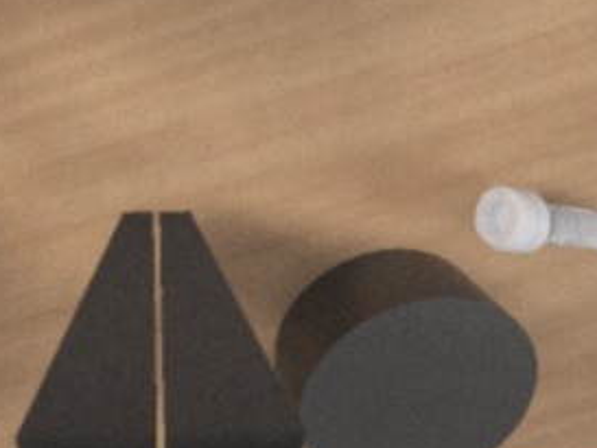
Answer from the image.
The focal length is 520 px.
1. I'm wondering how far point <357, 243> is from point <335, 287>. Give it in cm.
around 1.3 cm
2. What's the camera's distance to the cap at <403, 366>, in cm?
around 14.2 cm
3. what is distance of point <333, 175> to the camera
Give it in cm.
around 13.6 cm
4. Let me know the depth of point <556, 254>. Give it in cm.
around 17.0 cm
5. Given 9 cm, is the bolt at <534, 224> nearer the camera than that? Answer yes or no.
no
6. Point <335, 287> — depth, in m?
around 0.143 m
